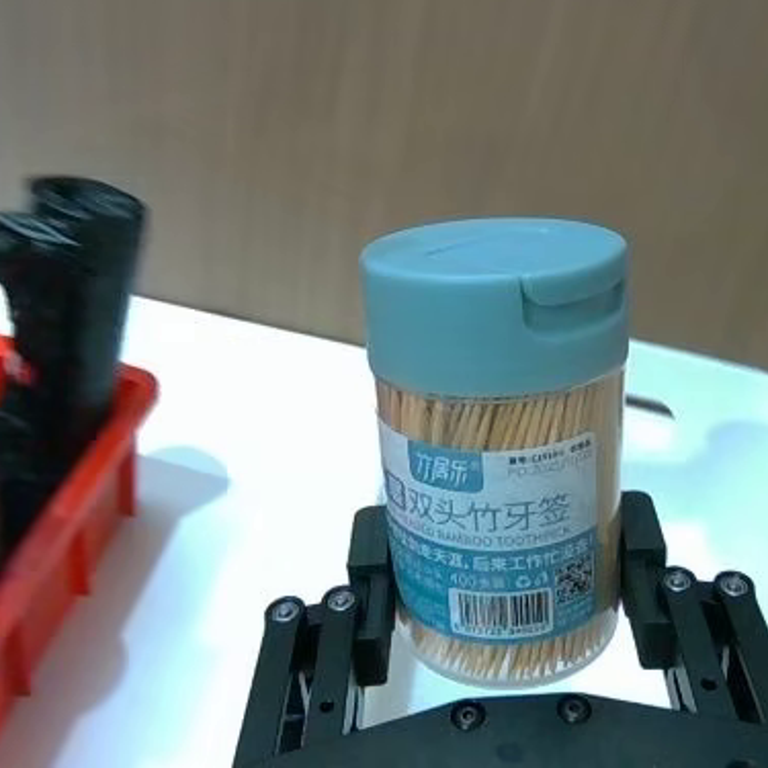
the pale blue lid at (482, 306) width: 40 millimeters
